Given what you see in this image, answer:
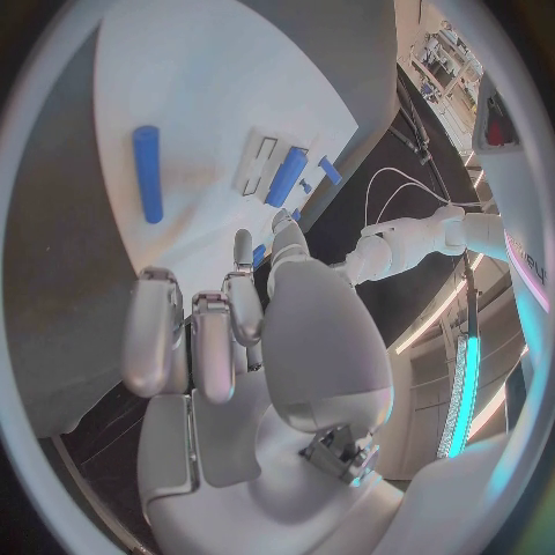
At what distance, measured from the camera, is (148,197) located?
0.227ft

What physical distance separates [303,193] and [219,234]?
0.668 ft

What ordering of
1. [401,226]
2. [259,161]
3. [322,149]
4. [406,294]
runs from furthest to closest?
[406,294] → [401,226] → [322,149] → [259,161]

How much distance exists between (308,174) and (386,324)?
120.3 cm

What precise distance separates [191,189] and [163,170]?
0.031 m

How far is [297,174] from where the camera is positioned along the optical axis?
0.503ft

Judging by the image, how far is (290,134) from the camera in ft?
0.462

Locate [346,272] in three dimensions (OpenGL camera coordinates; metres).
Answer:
(0.186, 0.009, -0.364)

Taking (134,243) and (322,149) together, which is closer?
(134,243)

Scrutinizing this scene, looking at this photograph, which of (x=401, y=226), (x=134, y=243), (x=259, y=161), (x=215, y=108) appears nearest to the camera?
(x=215, y=108)

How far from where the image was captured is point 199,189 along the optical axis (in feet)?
0.375

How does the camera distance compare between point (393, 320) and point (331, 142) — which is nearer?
point (331, 142)

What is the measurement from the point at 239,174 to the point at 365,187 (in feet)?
2.370

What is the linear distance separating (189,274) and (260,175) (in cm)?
14.6

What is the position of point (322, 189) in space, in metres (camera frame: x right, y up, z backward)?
(0.147, 0.206, -0.416)

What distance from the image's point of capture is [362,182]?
612 millimetres

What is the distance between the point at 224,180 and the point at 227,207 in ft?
0.119

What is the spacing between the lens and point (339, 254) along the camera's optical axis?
85.1 centimetres

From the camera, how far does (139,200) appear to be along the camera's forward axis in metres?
0.076

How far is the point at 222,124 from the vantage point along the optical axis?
8.4 cm

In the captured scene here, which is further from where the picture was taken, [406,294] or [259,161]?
[406,294]

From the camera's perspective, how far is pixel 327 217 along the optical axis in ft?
2.597

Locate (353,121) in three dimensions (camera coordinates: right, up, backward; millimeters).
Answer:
(150, 229, -210)
